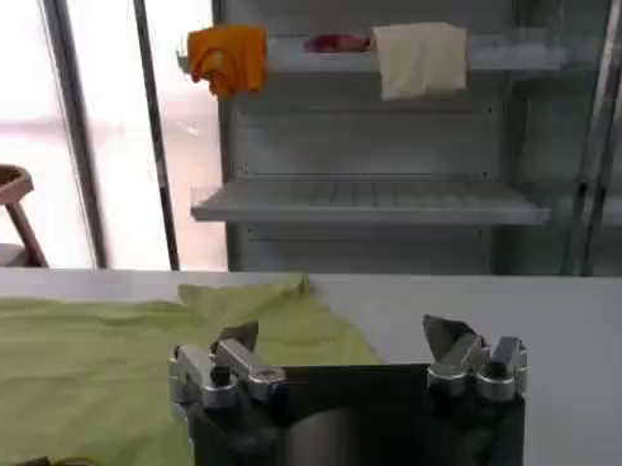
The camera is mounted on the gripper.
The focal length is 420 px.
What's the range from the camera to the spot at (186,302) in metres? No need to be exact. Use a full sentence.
The spot at (186,302) sits 0.47 m from the camera.
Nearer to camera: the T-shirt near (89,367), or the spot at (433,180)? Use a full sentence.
Comparing the T-shirt near (89,367) and the spot at (433,180), the smaller distance from the camera belongs to the T-shirt near (89,367).
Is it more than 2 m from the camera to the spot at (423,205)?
Nope.
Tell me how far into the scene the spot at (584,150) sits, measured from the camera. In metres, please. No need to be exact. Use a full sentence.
The spot at (584,150) lies at roughly 0.87 m from the camera.
